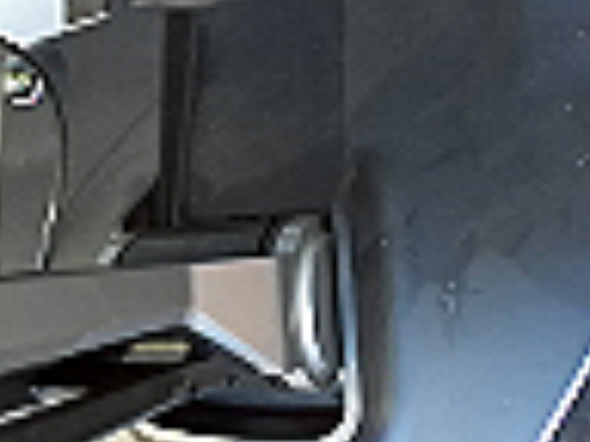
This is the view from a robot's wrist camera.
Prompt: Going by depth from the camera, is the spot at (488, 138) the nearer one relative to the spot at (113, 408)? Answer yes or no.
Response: No.

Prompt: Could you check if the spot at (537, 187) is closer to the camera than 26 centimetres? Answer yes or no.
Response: No.

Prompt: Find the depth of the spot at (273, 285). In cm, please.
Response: 33.5 centimetres.

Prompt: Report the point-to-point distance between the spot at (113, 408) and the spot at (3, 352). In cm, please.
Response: 7.2 centimetres.

